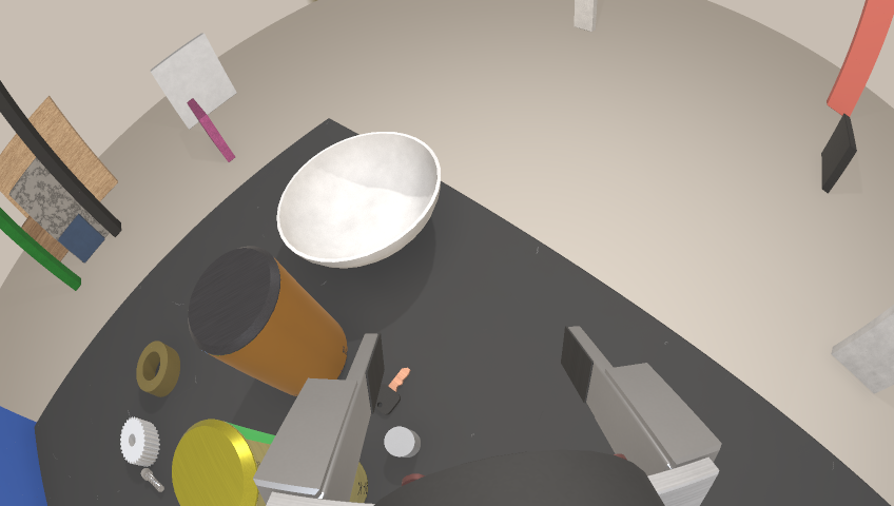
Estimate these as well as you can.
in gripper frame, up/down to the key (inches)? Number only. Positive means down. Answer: +3.5
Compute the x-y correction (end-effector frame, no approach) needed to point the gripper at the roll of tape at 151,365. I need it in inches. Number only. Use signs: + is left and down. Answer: (+12.7, +4.4)
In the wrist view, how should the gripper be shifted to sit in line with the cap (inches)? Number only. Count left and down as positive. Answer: (+1.5, +4.0)
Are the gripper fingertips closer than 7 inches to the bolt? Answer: No
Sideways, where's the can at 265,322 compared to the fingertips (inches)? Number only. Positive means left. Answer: +4.3
